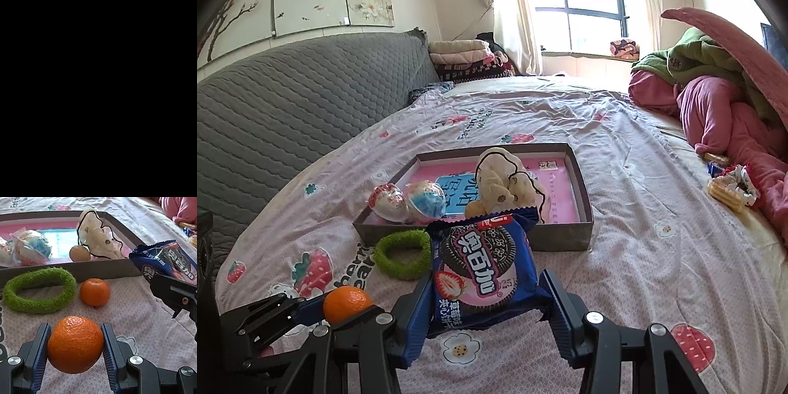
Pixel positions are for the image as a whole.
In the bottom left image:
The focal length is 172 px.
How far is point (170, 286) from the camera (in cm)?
11.5
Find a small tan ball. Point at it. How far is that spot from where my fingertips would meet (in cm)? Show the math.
Where the fingertips would meet: at (77, 328), depth ≈ 13.1 cm
Small tan ball: at (79, 253), depth ≈ 25.9 cm
Ahead = object depth - fingertip depth = 25.9 - 13.1 = 12.8 cm
Right of the fingertips ≈ 0.3 cm
Down from the fingertips ≈ -8.0 cm
Straight-line distance = sqrt(ahead^2 + right^2 + down^2) = sqrt(12.8^2 + 0.3^2 + (-8.0)^2) = 15.1 cm
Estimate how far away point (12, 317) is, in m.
0.19
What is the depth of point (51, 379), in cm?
14.4
